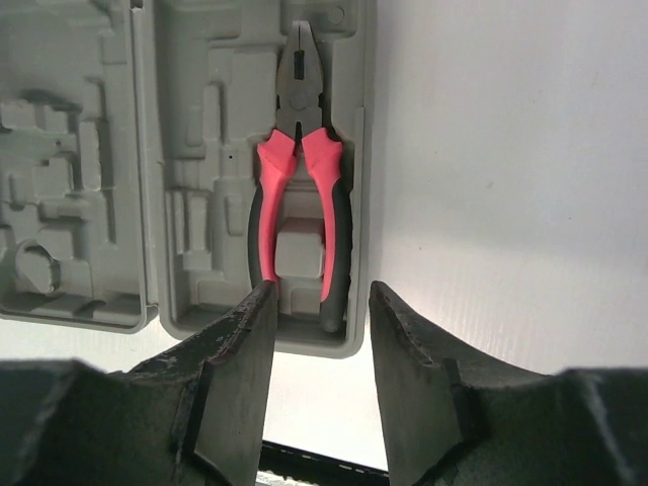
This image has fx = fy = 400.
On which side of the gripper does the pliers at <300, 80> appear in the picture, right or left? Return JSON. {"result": "left"}
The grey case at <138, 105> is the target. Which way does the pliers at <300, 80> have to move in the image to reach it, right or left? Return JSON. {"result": "left"}
